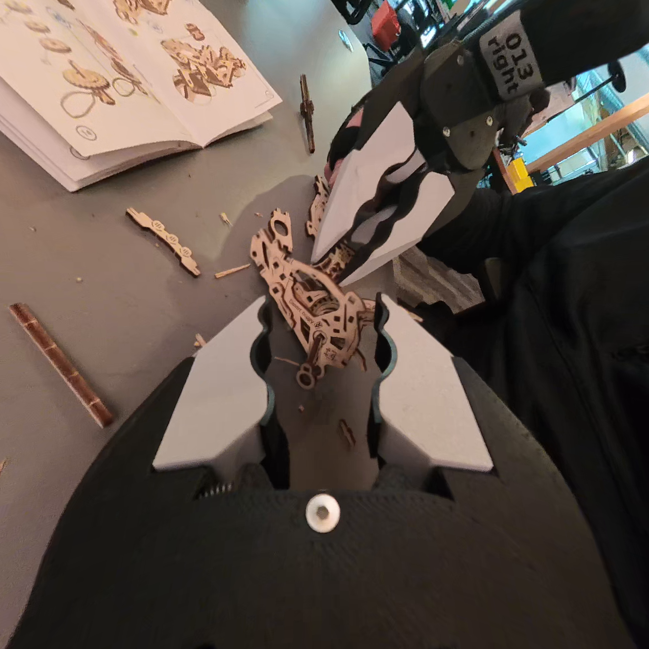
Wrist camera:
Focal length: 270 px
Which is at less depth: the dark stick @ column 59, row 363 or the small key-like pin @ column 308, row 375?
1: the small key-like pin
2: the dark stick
2
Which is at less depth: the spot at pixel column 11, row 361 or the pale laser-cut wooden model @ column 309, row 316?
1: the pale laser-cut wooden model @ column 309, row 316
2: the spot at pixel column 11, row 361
2
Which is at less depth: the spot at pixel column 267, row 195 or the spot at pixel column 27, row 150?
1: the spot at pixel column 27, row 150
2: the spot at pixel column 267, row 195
1
